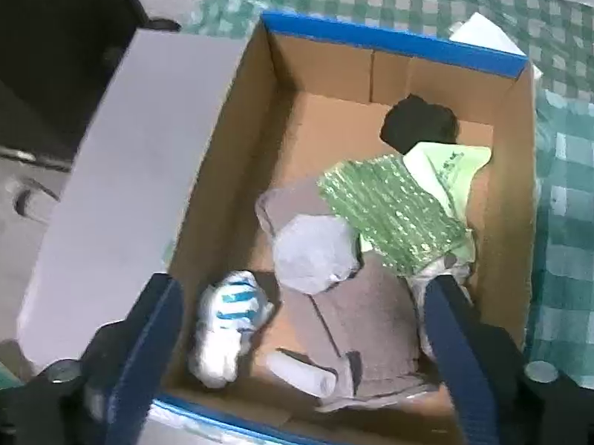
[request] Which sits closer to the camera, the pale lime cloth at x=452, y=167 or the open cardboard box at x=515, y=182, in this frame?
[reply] The open cardboard box.
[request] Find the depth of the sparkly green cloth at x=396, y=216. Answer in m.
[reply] 0.330 meters.
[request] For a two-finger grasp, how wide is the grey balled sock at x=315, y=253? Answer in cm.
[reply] 6.3 centimeters.
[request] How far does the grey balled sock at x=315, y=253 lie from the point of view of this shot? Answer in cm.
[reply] 32.1 centimeters.
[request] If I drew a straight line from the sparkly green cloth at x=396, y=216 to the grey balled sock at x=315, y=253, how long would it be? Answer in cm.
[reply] 6.6 centimeters.
